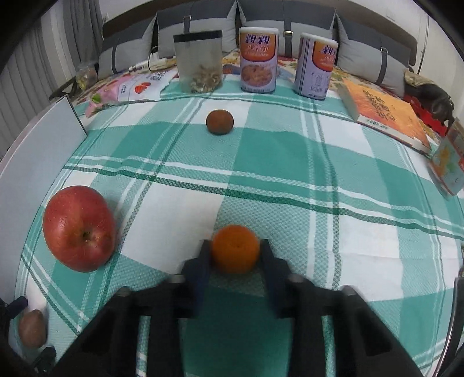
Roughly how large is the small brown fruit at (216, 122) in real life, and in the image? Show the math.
True size ≈ 3.2 cm
Edge pixels: (205, 122), (234, 122)
Apparent size = 234 - 205 = 29 px
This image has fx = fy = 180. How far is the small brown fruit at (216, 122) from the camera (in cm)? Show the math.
Distance from the camera = focal length * true size / apparent size = 180 * 3.2 / 29 = 19.9 cm
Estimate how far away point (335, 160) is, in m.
0.171
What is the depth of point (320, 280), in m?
0.108
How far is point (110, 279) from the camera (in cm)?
11.0
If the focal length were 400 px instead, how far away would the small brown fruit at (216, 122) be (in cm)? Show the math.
Distance from the camera = focal length * true size / apparent size = 400 * 3.2 / 29 = 44.1 cm
